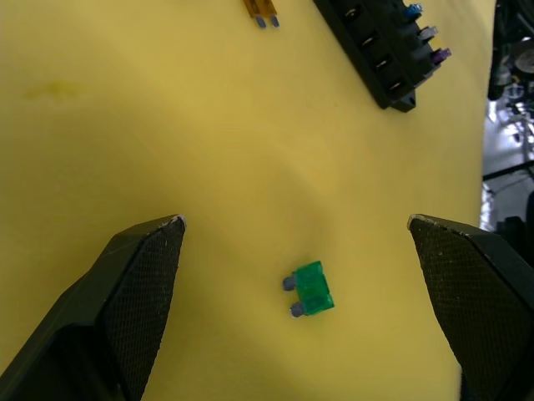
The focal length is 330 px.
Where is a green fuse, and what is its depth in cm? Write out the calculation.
Location: (309, 280)
Edge pixels: (300, 268), (314, 314)
Size in the image = sqrt((314 - 300)**2 + (314 - 268)**2) = 48 px
Actual size ~ 1.7 cm
Depth = focal length * actual size / size in the image = 330 * 1.7 / 48 = 11.7 cm
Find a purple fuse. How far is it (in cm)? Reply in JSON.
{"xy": [440, 54], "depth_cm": 19.0}
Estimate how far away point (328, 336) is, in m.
0.126
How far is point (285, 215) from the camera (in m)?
0.134
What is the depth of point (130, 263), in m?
0.066
